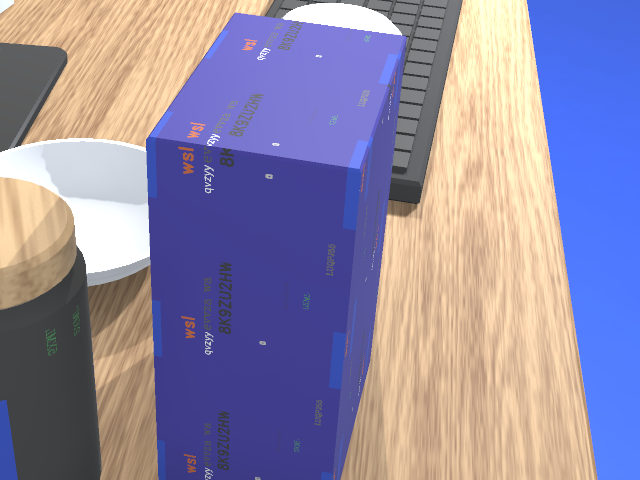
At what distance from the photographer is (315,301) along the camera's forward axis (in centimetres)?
33.1

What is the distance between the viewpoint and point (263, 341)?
34.4 cm

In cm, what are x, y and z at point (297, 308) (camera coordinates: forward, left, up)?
(33.4, 0.7, -2.1)

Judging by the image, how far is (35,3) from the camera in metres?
0.764

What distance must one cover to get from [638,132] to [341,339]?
212.1 cm

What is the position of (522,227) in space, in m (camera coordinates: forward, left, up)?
(0.563, -0.106, 0.007)

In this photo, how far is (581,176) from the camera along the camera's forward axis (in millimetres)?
2160

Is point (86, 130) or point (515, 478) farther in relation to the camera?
point (86, 130)

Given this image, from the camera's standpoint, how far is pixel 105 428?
0.425 m

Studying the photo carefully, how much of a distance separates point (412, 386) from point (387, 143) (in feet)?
0.419

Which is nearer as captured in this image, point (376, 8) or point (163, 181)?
point (163, 181)

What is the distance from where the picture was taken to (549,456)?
42.7 cm

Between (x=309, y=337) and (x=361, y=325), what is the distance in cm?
5.3

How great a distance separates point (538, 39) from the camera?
2.707 metres

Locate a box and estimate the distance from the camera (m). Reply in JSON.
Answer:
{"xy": [269, 247], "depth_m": 0.323}

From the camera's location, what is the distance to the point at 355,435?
0.431 meters

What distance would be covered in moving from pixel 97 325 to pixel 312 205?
0.197m
